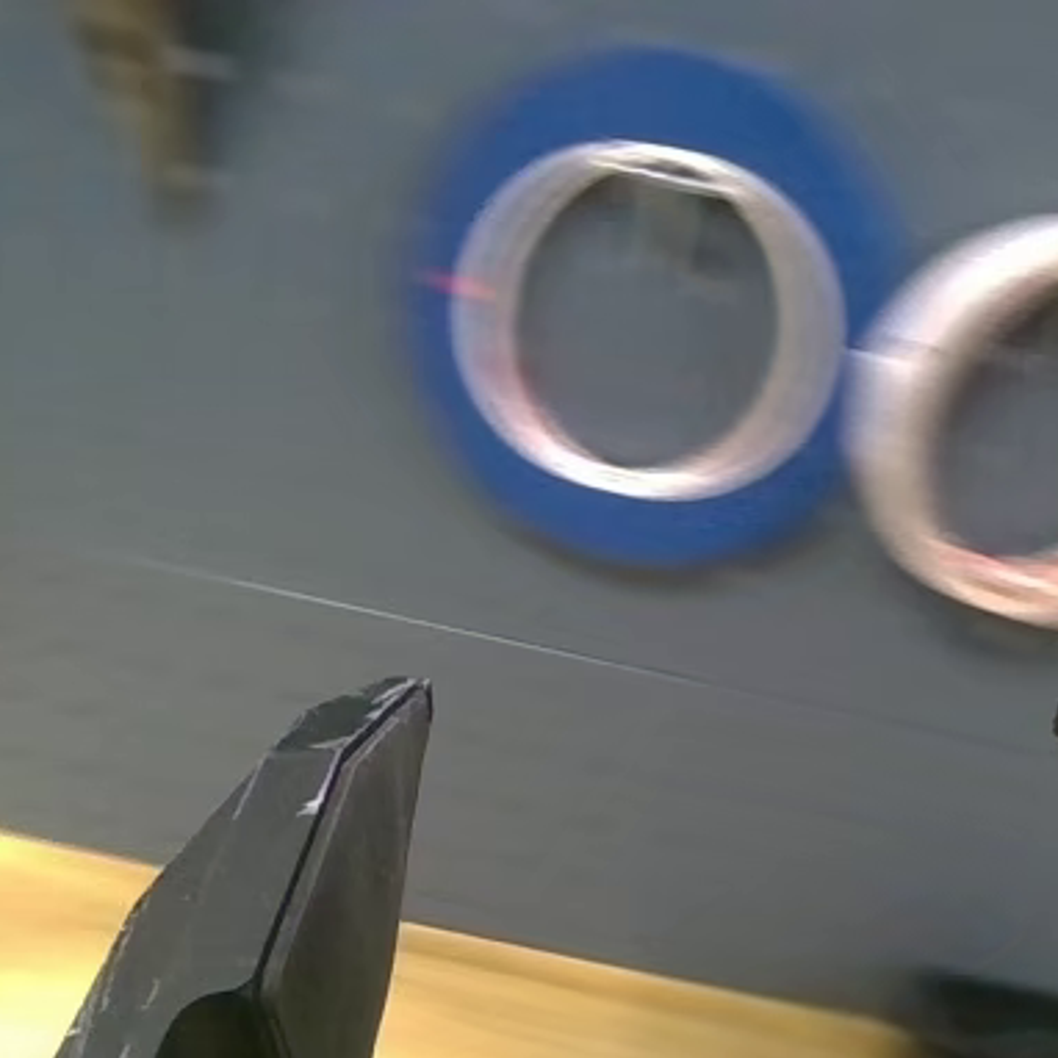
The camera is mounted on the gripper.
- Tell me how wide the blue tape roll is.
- ~3.3 in
